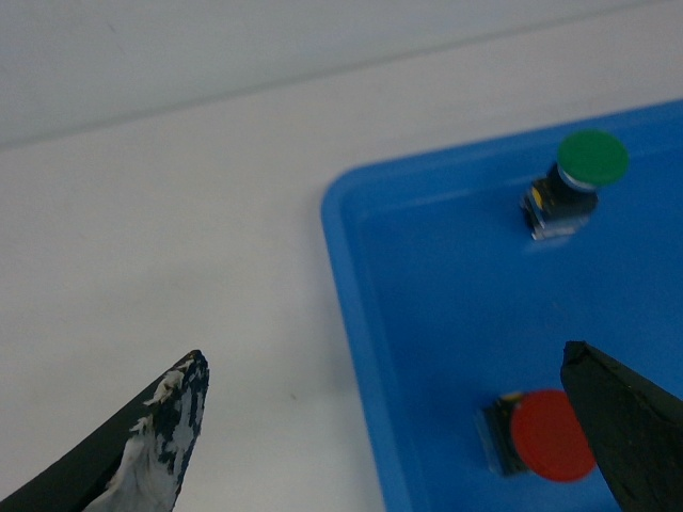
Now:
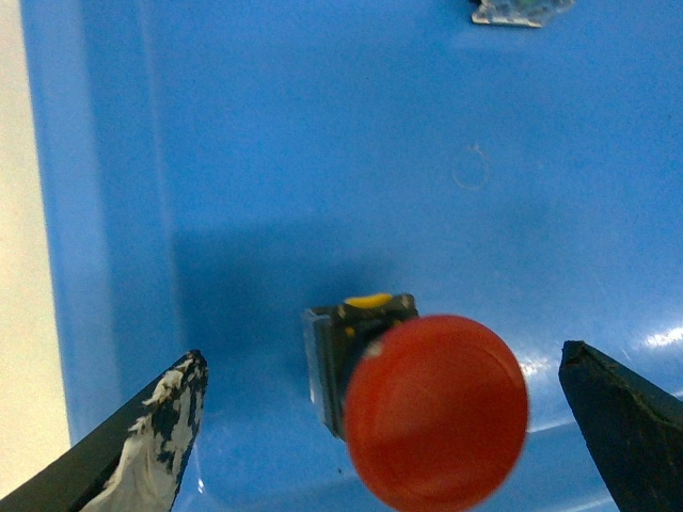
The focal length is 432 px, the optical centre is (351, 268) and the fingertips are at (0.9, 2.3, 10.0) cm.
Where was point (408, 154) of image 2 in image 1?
[514, 315]
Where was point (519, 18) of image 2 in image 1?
[560, 231]
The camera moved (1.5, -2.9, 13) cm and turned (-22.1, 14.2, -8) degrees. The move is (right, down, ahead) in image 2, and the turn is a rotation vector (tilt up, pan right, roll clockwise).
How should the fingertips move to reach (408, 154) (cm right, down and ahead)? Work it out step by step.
In image 1: (514, 315)
Lens distortion: small
Corrected for the turn = (514, 315) rotated by (22.1, -14.2, 8) degrees = (405, 161)
Disparity in y = 161 - 154 = 7 px, too small to triangulate
Depth ~ 16.0 cm
Right of the camera = (x - centre x) * depth / focal length = (408 - 351) * 16.0 / 432 = 2.1 cm
Down from the camera = (y - centre y) * depth / focal length = (154 - 268) * 16.0 / 432 = -4.2 cm
Offset = (right, down, depth) - fingertips = (2.1, -4.2, 16.0) - (0.9, 2.3, 10.0) = (1.2, -6.5, 6.0) cm
Between the fingers? no
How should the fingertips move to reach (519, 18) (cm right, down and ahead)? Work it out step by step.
In image 1: (560, 231)
Lens distortion: small
Corrected for the turn = (560, 231) rotated by (22.1, -14.2, 8) degrees = (467, 84)
Disparity in y = 84 - 18 = 66 px
Pixels from centre = 84 - 268 = -184 px
Depth = (focal length * move down - pixels from centre * move ahead) / disparity = (432 * (-2.9) - (-184) * 13) / 66 = (-1252.8 - (-2392)) / 66 = 1139.2 / 66 = 17.3 cm
Right of the camera ~ 6.8 cm
Down from the camera ~ -10.2 cm
Offset = (right, down, depth) - fingertips = (6.8, -10.2, 17.3) - (0.9, 2.3, 10.0) = (5.9, -12.5, 7.3) cm
Between the fingers? no
